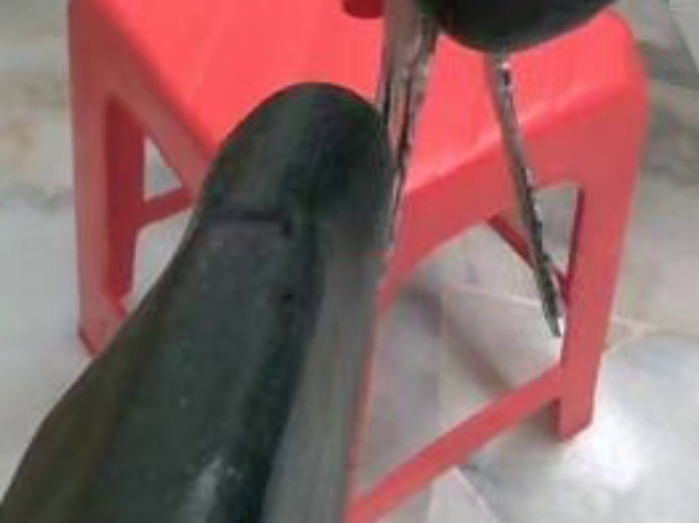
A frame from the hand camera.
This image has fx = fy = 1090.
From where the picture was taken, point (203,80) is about 0.574 metres away.
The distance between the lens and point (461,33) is 0.106 metres.
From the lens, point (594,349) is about 0.843 metres away.
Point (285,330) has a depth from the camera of 0.068 metres.
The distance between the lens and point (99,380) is 0.067 metres.
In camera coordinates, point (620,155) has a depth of 0.653 metres.
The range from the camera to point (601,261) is 0.744 metres.
